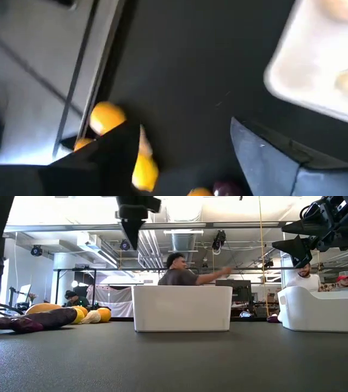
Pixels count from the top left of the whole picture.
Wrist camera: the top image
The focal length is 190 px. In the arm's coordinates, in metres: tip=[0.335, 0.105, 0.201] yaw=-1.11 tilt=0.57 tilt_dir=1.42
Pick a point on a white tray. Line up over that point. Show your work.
White tray: pixel (299, 83)
Going straight down, the gripper lands at: (239, 99)
Offset right in the picture ~ 0.076 m
Offset up in the picture ~ 0.024 m
Picture right, in the arm's axes = (cos(yaw), sin(yaw)) = (cos(-1.11), sin(-1.11)) = (0.445, -0.896)
Picture up, in the arm's axes = (-sin(yaw), cos(yaw)) = (0.896, 0.445)
Move = offset right * picture right + offset up * picture up = 0.076 * (0.445, -0.896) + 0.024 * (0.896, 0.445) = (0.055, -0.057) m
Goal = tip + move = (0.335, 0.105) + (0.055, -0.057) = (0.390, 0.048) m
Length of the move = sqrt(0.055**2 + (-0.057)**2) = 0.079 m
Lined up before the move (within 0.02 m)? 0.079 >= 0.02, so no
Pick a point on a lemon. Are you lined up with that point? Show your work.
Lemon: pixel (107, 118)
Going straight down, the gripper lands at: (239, 99)
Offset right in the picture ~ -0.230 m
Offset up in the picture ~ -0.040 m
Picture right, in the arm's axes = (cos(yaw), sin(yaw)) = (cos(-1.11), sin(-1.11)) = (0.445, -0.896)
Picture up, in the arm's axes = (-sin(yaw), cos(yaw)) = (0.896, 0.445)
Move = offset right * picture right + offset up * picture up = -0.230 * (0.445, -0.896) + (-0.040) * (0.896, 0.445) = (-0.138, 0.188) m
Goal = tip + move = (0.335, 0.105) + (-0.138, 0.188) = (0.197, 0.293) m
Length of the move = sqrt((-0.138)**2 + 0.188**2) = 0.233 m
Lined up (within 0.02 m)? 0.233 >= 0.02, so no
